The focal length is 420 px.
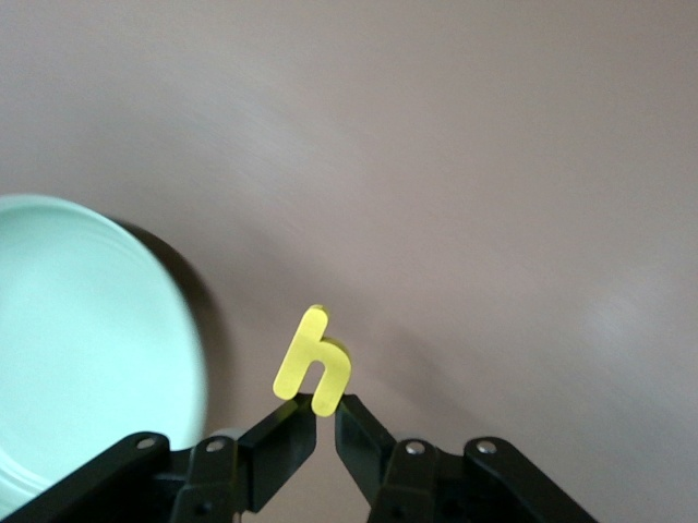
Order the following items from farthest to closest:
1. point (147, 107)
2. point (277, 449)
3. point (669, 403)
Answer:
point (147, 107) > point (669, 403) > point (277, 449)

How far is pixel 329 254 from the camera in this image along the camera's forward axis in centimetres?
24.2

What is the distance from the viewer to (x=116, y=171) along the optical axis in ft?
0.840

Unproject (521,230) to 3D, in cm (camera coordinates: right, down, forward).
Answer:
(9.2, -1.9, 22.8)

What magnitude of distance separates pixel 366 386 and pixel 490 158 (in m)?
0.144

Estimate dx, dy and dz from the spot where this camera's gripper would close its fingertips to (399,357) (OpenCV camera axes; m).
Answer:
(0.037, -0.010, 0.075)

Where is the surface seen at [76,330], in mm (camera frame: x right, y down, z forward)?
(-169, 40, 258)

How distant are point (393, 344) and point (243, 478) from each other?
0.495 feet

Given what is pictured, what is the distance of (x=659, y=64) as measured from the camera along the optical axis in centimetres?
21.6

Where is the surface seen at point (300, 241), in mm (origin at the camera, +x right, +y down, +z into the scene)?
(-30, -14, 243)

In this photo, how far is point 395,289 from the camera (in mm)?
238

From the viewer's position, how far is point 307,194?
242 mm

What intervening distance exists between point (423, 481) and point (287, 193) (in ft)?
0.589

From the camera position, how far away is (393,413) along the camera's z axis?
0.241 metres

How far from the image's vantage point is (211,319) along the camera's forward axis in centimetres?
25.2

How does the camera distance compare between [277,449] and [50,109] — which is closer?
[277,449]

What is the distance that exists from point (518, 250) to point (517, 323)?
4.0 centimetres

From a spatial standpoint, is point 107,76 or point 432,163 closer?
point 432,163

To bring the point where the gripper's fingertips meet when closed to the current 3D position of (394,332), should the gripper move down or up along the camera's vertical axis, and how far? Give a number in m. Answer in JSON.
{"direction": "up", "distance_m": 0.025}

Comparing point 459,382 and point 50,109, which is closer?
point 459,382

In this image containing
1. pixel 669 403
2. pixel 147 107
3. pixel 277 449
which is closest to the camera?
pixel 277 449

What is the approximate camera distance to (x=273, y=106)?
242 millimetres

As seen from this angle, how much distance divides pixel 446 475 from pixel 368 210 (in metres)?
0.158

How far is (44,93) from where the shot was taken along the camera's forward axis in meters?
0.260

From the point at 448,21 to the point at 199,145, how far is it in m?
0.157

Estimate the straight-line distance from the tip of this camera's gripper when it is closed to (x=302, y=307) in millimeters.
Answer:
91

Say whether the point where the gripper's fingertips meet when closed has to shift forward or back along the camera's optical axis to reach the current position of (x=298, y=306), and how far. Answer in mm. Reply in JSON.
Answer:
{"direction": "forward", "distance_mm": 81}
